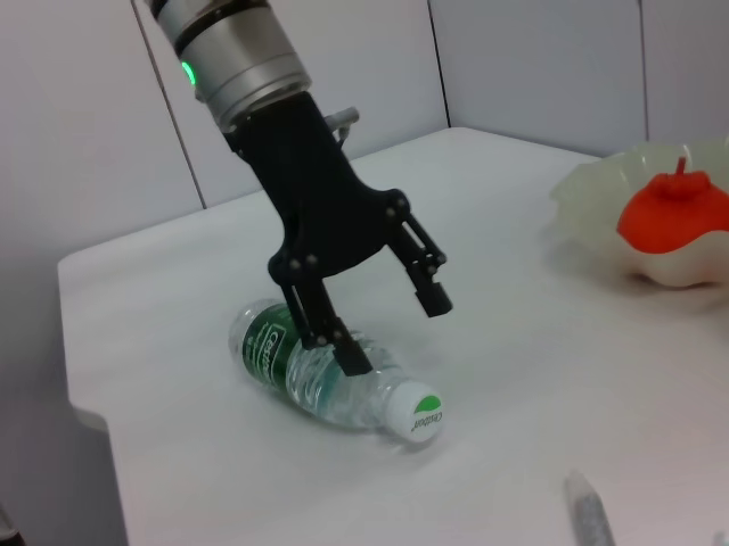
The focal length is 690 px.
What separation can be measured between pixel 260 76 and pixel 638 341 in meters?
0.30

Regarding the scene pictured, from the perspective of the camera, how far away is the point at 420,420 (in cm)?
38.5

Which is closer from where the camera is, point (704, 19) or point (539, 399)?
point (539, 399)

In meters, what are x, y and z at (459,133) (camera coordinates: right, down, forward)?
(0.132, -0.213, 1.042)

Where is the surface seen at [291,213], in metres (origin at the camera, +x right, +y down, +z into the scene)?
(-0.043, -0.033, 0.368)

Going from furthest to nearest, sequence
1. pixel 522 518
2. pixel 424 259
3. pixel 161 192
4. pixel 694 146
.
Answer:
pixel 161 192 > pixel 694 146 > pixel 424 259 > pixel 522 518

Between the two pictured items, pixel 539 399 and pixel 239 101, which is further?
pixel 539 399

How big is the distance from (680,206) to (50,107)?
71.2 centimetres

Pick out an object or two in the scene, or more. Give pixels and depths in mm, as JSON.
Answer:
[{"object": "pale-green fruit plate", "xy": [588, 196], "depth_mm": 599}]

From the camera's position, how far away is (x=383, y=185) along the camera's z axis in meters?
0.89

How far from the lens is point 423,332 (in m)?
0.54

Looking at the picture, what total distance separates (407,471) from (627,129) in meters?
0.53

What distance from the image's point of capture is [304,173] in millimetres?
362

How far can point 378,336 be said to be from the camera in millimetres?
544

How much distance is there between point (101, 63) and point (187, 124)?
0.12m

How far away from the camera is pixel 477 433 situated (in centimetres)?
41.2

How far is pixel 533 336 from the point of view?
498mm

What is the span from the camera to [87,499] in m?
1.04
